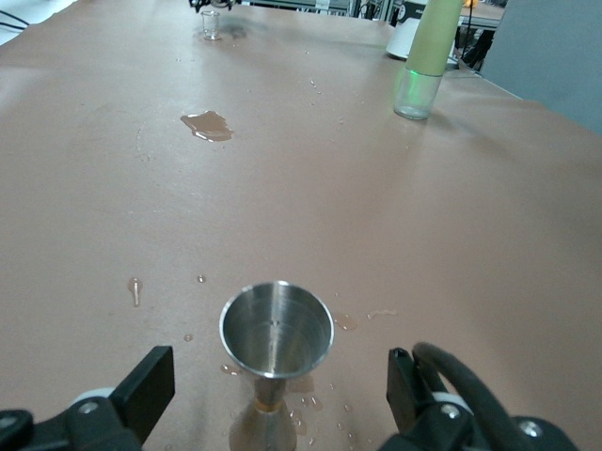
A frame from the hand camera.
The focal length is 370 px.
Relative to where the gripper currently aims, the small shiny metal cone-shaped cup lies 0.003 metres to the left and 0.011 metres up.
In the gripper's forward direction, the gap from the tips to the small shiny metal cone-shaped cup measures 0.015 metres.
